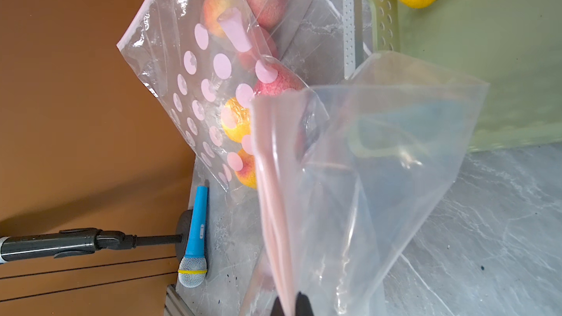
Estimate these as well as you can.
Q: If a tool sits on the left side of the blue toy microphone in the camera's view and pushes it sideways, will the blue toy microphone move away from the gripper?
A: no
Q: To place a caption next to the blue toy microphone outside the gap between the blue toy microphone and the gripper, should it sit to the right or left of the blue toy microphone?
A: left
